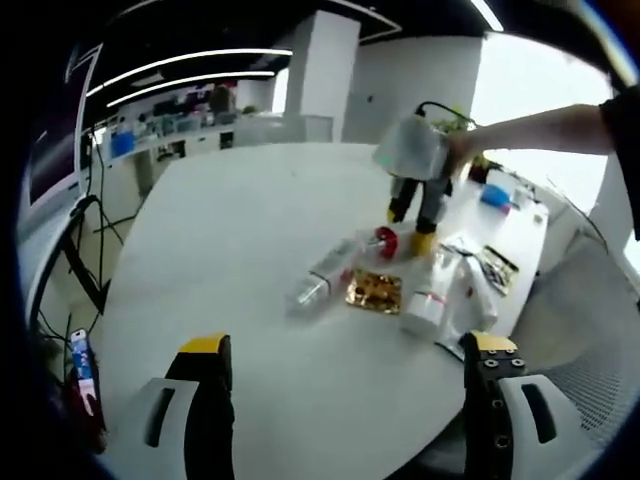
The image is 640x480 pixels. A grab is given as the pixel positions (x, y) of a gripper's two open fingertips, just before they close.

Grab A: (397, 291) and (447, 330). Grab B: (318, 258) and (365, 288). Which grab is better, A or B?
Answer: A

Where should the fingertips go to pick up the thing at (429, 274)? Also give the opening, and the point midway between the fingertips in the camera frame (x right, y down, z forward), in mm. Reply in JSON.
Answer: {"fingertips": [[407, 281], [450, 306]], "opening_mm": 65, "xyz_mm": [109, 59, 242]}

